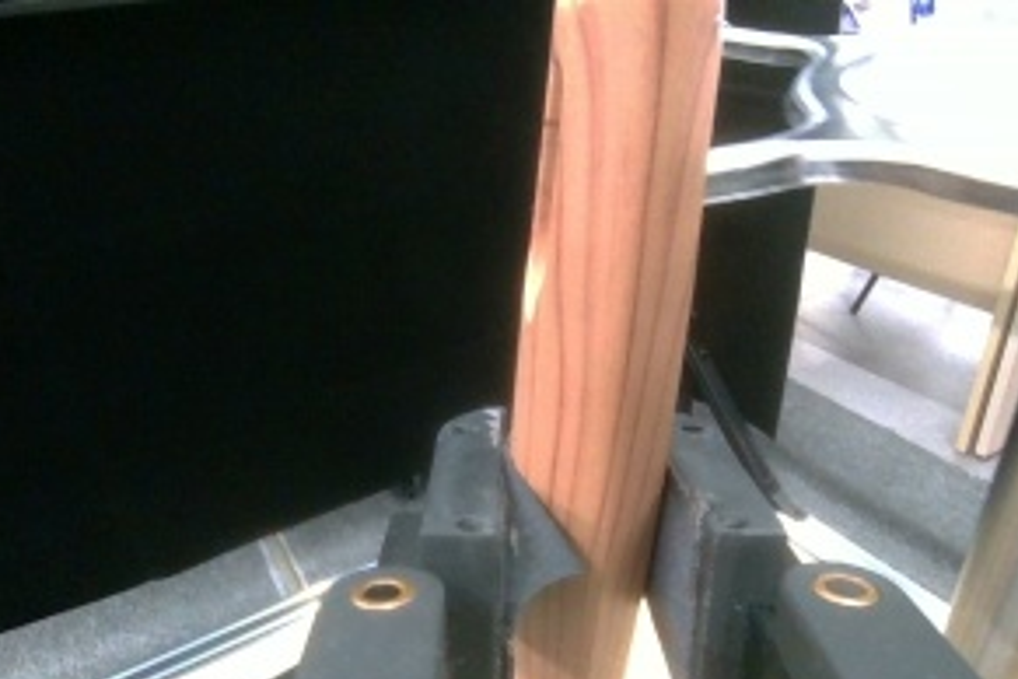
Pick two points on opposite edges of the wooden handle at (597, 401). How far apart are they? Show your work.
True size: about 1.7 cm
Endpoints: (517, 393), (670, 410)
Size in the image = sqrt((670 - 517)^2 + (410 - 393)^2) = 154 px
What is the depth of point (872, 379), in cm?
177.7
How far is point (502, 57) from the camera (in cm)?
108.3
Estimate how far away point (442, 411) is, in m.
1.33
